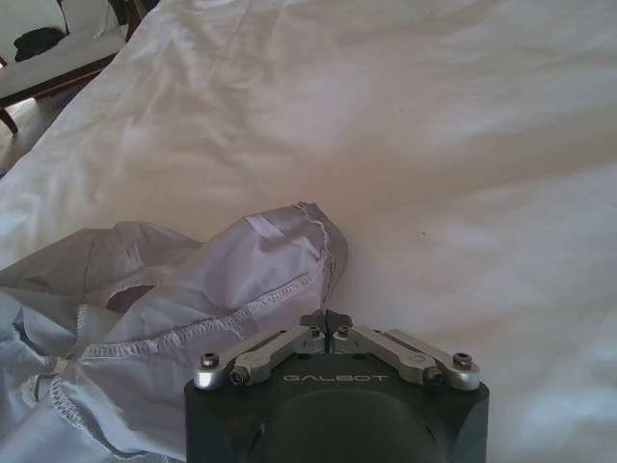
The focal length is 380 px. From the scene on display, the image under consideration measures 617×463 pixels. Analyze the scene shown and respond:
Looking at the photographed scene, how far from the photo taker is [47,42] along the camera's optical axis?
10.525ft

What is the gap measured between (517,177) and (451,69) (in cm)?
17.4

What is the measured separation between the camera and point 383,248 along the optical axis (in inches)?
10.90

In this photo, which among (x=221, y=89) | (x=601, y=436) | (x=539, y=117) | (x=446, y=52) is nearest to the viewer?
(x=601, y=436)

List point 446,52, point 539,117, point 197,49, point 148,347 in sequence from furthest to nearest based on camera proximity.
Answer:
1. point 197,49
2. point 446,52
3. point 539,117
4. point 148,347

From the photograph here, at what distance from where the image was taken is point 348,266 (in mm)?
277

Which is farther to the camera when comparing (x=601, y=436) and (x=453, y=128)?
(x=453, y=128)

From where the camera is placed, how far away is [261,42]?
0.648m

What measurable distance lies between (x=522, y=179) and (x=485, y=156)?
0.041 meters

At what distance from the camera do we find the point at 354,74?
45.5cm

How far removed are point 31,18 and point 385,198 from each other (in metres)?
4.290

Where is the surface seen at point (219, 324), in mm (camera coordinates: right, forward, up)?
(-54, 244, -58)

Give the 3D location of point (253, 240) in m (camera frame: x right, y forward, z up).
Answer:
(-0.035, 0.265, -0.005)

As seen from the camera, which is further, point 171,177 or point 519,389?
point 171,177

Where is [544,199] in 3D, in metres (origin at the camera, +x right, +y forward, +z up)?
(0.162, 0.251, 0.024)

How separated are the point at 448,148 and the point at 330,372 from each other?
10.15 inches

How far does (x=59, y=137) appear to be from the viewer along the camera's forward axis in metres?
0.666

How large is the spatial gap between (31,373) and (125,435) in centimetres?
13.9

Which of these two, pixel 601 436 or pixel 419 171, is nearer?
pixel 601 436

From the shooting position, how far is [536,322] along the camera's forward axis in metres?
0.205

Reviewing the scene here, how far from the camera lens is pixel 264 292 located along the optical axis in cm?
25.3

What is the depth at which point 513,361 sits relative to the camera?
0.199m

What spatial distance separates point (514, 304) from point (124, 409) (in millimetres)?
228
